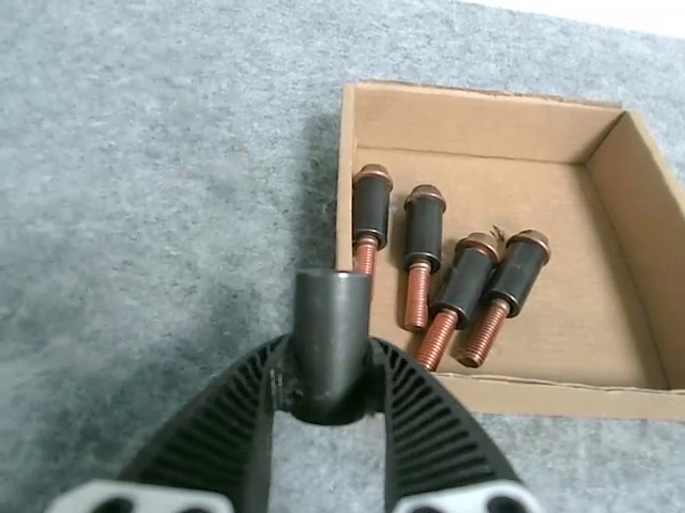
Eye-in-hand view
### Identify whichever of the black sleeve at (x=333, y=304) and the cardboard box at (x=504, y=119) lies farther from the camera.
The cardboard box lies farther out.

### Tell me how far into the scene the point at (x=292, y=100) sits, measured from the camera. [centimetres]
The depth is 28.8 centimetres.

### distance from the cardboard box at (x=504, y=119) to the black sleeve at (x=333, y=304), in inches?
That's roughly 7.2 inches.

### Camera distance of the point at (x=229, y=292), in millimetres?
I'd estimate 204 millimetres.

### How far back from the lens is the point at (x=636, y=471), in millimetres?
Roughly 182 millimetres.

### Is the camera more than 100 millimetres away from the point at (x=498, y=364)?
yes

